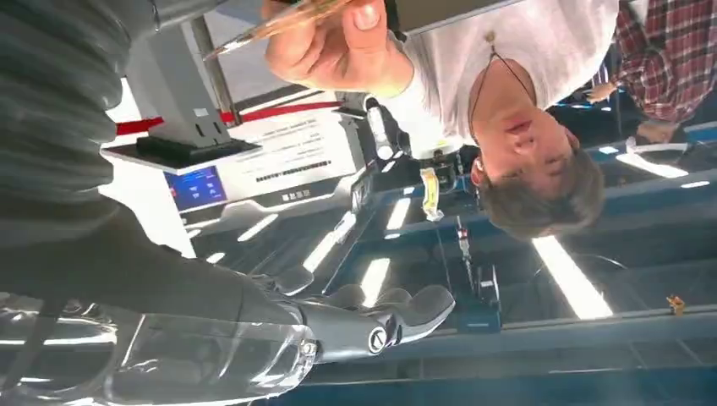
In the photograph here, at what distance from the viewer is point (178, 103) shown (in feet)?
4.128

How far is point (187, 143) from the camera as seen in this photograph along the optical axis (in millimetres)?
1270
